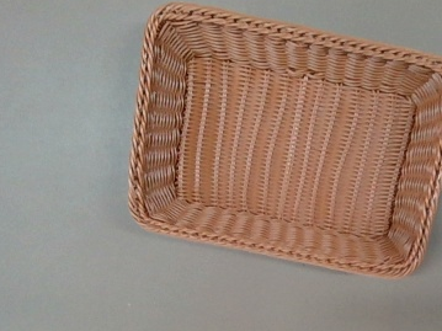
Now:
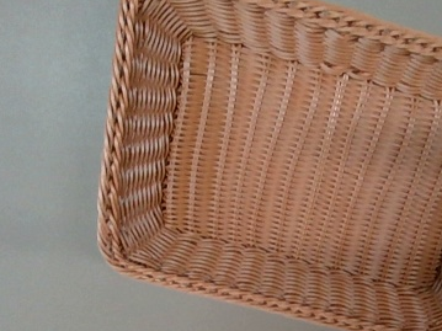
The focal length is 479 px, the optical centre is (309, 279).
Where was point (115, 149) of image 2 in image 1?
[140, 134]
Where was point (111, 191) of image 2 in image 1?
[138, 165]
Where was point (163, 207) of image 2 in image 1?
[176, 184]
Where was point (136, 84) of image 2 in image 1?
[155, 88]
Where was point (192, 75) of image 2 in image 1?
[195, 84]
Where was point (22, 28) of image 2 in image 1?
[74, 61]
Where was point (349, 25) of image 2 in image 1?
[301, 36]
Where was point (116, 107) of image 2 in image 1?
[141, 104]
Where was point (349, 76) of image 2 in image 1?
[308, 77]
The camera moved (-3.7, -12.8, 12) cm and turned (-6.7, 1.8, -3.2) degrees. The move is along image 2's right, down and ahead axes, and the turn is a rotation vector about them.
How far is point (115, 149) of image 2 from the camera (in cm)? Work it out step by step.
Match in image 1: (140, 134)
Lens distortion: small
With the camera's turn undone = (140, 134) rotated by (6.7, -1.8, 3.2) degrees = (125, 58)
Parallax in y = 58 - 149 = -91 px
Pixels from centre = 58 - 279 = -221 px
Depth = (focal length * move down - pixels from centre * move ahead) / parallax = (479 * (-12.8) - (-221) * 12) / (-91) = (-6131.2 - (-2652)) / (-91) = -3479.2 / (-91) = 38.2 cm
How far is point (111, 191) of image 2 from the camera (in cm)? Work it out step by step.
Match in image 1: (138, 165)
Lens distortion: small
With the camera's turn undone = (138, 165) rotated by (6.7, -1.8, 3.2) degrees = (123, 92)
Parallax in y = 92 - 191 = -99 px
Pixels from centre = 92 - 279 = -187 px
Depth = (focal length * move down - pixels from centre * move ahead) / parallax = (479 * (-12.8) - (-187) * 12) / (-99) = (-6131.2 - (-2244)) / (-99) = -3887.2 / (-99) = 39.3 cm
